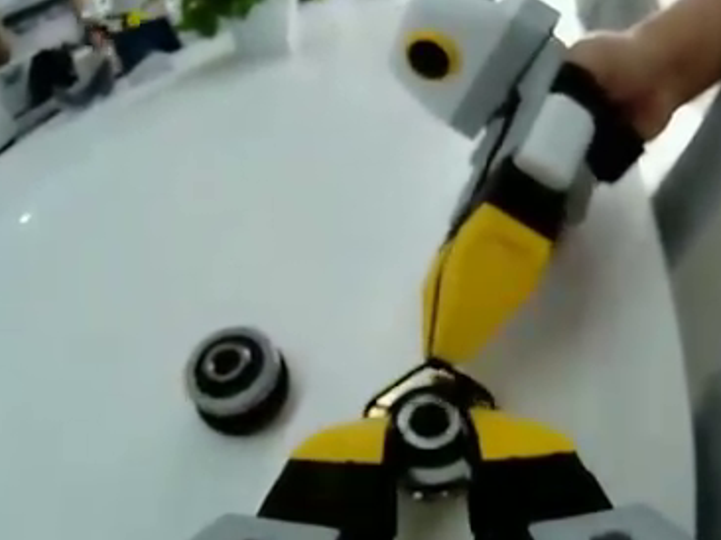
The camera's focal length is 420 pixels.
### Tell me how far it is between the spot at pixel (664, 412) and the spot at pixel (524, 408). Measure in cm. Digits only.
5.7

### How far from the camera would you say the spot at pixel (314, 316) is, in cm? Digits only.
19.7

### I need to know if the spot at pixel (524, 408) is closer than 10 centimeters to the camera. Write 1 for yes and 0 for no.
0

